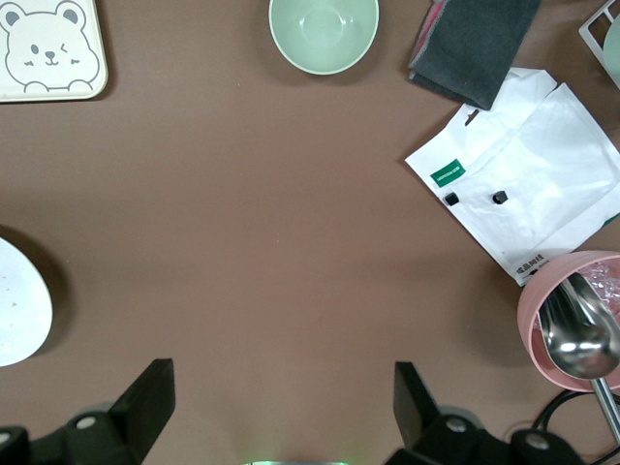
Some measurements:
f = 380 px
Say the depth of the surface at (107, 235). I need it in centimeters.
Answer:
The depth is 53.6cm.
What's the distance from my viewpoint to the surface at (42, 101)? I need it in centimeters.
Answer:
Depth: 48.1cm.
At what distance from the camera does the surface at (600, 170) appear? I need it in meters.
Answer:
About 0.500m.
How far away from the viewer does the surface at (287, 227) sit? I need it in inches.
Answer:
20.9in or so.
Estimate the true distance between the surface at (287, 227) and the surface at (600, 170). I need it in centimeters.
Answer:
It comes to 43.1cm.
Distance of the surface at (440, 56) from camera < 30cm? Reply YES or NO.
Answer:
NO
